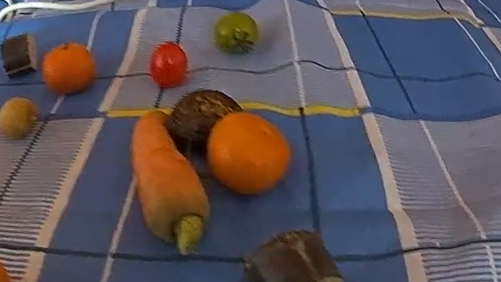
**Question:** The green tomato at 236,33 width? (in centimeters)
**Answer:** 3

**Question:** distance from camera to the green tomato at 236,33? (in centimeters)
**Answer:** 27

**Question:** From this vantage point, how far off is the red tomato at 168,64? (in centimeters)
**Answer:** 25

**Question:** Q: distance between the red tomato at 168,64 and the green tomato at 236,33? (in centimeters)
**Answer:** 6

